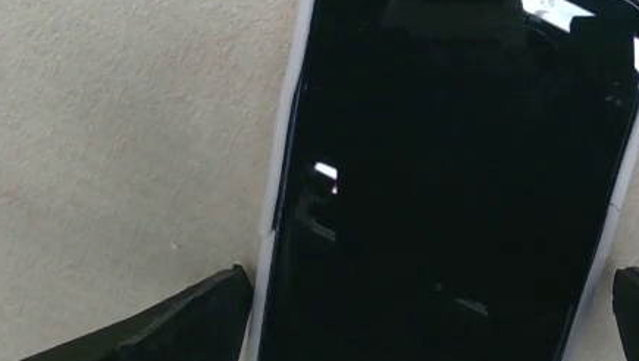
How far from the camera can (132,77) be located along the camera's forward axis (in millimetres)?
152

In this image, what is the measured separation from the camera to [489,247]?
0.472ft

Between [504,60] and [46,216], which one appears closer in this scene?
[504,60]

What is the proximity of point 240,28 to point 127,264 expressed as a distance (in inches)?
2.61

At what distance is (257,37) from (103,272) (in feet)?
0.236

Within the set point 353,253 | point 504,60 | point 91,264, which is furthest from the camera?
point 91,264

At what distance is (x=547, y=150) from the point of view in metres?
0.134

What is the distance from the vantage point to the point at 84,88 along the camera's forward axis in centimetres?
15.5

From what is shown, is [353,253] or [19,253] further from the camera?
[19,253]

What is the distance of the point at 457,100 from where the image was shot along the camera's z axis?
0.436 feet

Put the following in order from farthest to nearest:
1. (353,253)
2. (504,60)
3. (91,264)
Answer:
(91,264)
(353,253)
(504,60)

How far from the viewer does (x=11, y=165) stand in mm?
164

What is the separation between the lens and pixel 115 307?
17.4 cm

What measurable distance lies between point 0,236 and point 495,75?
0.125 metres

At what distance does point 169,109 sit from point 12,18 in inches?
1.51

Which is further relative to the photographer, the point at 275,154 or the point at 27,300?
the point at 27,300

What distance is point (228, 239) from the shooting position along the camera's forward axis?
0.162 m

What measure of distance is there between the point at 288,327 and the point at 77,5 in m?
0.087

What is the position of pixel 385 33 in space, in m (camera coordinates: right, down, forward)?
(0.014, -0.031, 0.130)

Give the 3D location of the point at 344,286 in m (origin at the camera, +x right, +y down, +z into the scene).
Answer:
(0.006, 0.025, 0.154)

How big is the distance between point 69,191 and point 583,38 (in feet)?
0.406

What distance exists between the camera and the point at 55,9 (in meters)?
0.149

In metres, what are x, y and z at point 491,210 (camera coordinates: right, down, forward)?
(0.039, 0.007, 0.141)
